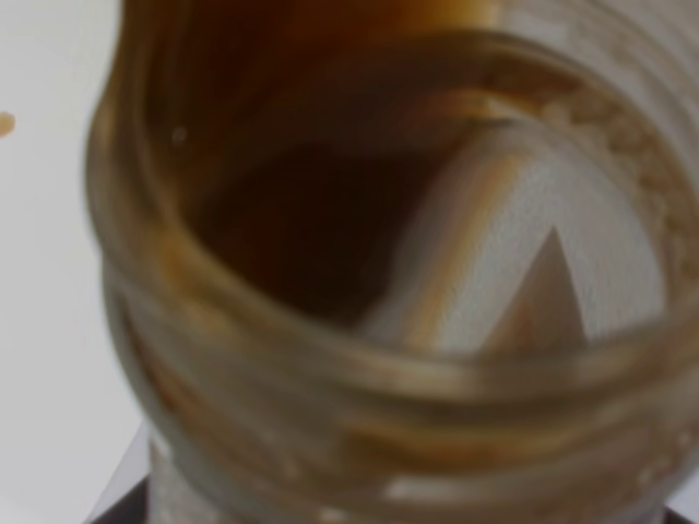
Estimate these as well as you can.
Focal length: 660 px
Between point [4, 164] and point [81, 471], which is nearer the lens? -> point [4, 164]
Range to point [87, 411]? No need to be exact. -> 33 cm
Need depth of point [31, 472] from the camera. No need to be exact. -> 32 cm
In this photo, does point [1, 411] lie less than 20 cm from the point the shot was taken from? -> no
